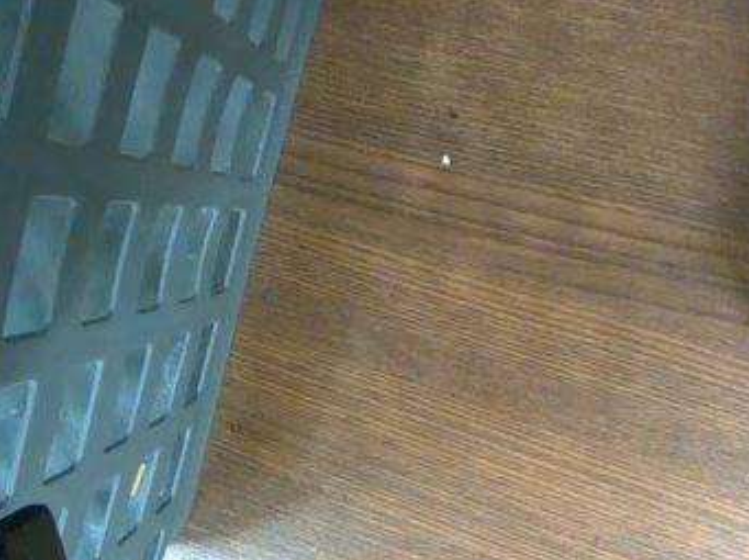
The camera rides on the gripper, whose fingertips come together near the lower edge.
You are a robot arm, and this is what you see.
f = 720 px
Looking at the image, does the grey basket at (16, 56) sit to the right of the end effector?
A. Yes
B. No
B. No
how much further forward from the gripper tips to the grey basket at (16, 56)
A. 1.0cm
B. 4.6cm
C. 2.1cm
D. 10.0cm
B. 4.6cm
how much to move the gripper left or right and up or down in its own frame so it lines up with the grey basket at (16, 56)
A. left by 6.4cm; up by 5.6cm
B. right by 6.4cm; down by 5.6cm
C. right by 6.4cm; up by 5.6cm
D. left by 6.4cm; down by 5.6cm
A. left by 6.4cm; up by 5.6cm
